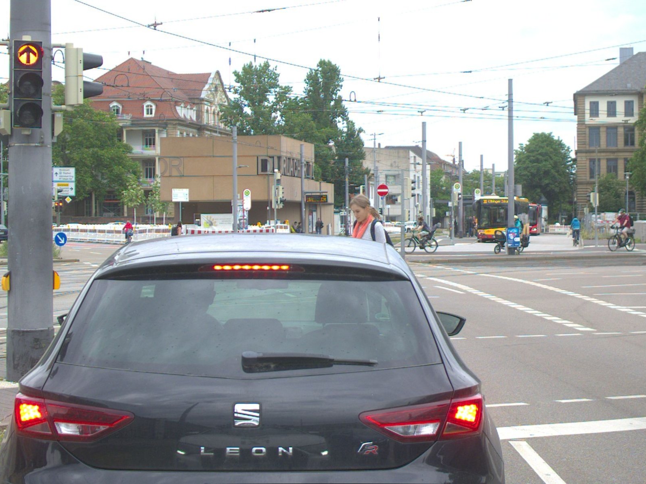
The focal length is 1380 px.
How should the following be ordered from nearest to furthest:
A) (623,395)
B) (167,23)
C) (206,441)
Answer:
(206,441), (623,395), (167,23)

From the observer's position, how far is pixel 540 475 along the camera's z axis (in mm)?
8390

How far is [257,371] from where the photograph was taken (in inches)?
169

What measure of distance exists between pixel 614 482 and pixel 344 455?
453cm

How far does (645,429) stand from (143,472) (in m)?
7.01

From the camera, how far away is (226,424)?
13.8 feet

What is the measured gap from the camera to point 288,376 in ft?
14.0

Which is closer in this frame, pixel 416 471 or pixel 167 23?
pixel 416 471

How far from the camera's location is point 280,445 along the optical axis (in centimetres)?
420

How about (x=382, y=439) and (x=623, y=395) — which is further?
(x=623, y=395)

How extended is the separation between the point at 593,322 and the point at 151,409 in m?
18.5

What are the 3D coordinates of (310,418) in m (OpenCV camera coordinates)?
(-0.04, 0.53, 4.22)

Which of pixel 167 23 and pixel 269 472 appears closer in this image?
pixel 269 472

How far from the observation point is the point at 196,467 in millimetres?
4198

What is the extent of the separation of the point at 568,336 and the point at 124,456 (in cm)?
1592

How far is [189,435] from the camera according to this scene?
424 cm

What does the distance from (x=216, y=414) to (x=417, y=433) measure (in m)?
0.63

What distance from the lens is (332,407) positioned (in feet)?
13.9

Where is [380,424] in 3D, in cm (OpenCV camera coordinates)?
(17, 55, 417)

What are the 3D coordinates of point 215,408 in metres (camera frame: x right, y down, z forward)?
(-0.33, 0.51, 4.27)

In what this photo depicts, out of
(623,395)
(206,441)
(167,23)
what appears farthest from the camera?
(167,23)

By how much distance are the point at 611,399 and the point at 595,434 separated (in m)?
2.25

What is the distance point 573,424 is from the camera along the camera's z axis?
10.8 m
